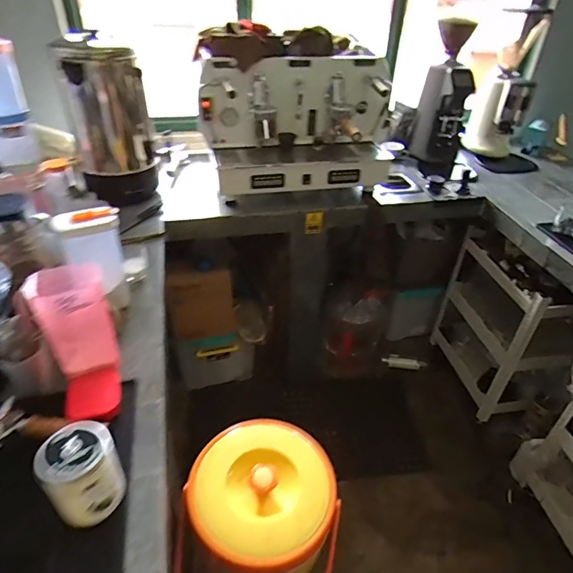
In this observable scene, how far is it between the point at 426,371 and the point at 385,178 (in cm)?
97.6

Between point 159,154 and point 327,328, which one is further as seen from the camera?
point 327,328

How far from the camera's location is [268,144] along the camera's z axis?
1.490 m

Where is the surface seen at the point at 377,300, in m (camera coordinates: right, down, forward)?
(0.398, 0.060, 1.873)

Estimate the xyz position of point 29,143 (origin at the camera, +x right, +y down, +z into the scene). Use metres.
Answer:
(-0.738, -0.409, 1.234)

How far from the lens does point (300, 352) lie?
6.231ft

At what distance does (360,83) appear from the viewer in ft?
4.659

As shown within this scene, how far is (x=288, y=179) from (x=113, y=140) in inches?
22.62

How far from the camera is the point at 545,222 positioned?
56.37 inches

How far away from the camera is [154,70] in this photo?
2091 mm

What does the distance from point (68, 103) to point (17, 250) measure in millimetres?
536

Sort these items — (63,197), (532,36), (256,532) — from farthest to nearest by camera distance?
(532,36) > (63,197) > (256,532)

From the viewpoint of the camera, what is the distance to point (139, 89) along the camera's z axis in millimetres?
1307

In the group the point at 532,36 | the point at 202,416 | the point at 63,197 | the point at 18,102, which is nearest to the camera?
the point at 18,102

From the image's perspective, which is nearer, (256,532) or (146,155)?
(256,532)

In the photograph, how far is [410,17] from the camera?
1682 millimetres

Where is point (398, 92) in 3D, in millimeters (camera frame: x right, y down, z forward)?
(482, -836, 1847)

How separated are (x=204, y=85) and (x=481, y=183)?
1076mm

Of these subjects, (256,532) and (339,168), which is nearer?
(256,532)

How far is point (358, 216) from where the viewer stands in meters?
1.539

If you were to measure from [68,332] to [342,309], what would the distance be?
118.3 centimetres

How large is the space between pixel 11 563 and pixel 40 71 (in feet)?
5.169

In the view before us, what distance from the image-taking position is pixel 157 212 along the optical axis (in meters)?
1.453
